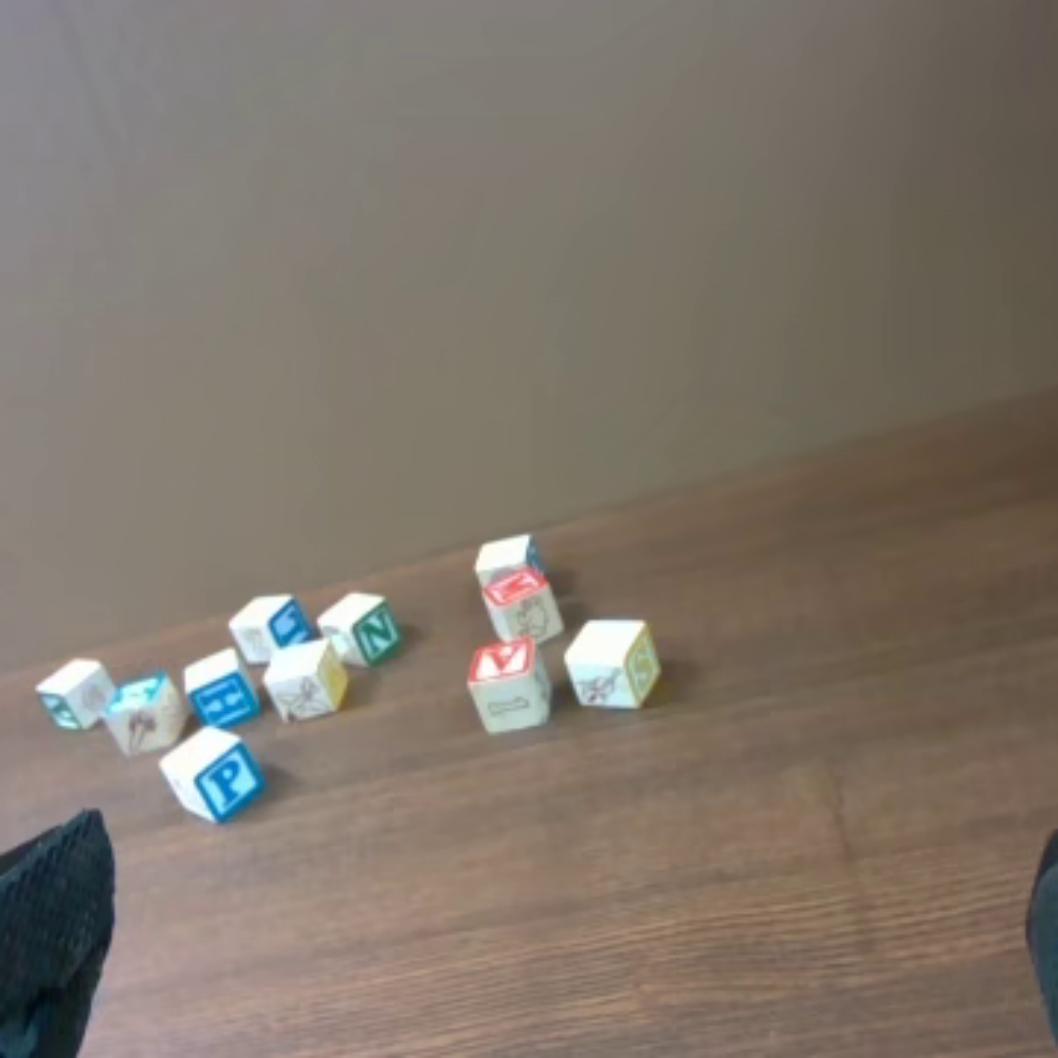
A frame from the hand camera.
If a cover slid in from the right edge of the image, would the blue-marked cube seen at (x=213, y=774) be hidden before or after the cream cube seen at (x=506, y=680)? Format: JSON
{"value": "after"}
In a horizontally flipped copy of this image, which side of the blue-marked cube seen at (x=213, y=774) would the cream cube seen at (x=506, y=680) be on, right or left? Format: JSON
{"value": "left"}
